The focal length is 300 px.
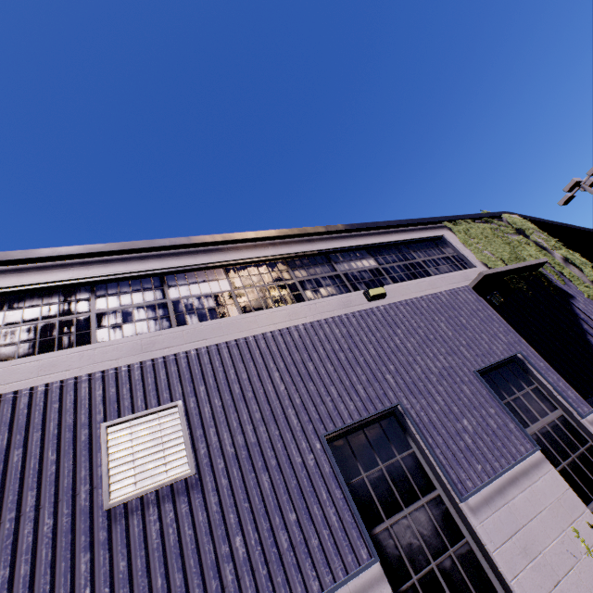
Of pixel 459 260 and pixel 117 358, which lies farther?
pixel 459 260

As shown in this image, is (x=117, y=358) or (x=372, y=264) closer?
(x=117, y=358)

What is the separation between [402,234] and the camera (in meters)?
8.78

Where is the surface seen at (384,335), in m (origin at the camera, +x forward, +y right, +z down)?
(6.00, 1.79, 0.80)

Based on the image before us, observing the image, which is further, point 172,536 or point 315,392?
point 315,392

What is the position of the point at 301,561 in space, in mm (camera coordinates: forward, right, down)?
(3426, 59, 3067)

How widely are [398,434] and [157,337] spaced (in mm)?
4265

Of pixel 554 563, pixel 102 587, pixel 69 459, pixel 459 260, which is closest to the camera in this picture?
pixel 102 587

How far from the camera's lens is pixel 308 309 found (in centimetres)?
604

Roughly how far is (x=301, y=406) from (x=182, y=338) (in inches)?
89.4

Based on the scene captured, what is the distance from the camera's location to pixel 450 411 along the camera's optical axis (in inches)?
203

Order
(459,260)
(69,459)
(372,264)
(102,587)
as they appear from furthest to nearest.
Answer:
(459,260) → (372,264) → (69,459) → (102,587)

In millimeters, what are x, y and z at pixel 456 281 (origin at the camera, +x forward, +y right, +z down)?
(7801, 4205, -402)

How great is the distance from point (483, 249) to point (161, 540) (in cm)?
1026

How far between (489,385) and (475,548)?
9.44 feet

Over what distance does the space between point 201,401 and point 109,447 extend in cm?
120

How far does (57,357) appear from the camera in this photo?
436 centimetres

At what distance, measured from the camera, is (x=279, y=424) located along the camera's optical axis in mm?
4395

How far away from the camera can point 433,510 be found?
4.21m

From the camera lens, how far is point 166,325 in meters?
5.25

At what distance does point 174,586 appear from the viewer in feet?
10.1

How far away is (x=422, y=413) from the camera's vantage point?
5020 mm

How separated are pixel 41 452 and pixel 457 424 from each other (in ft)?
19.6
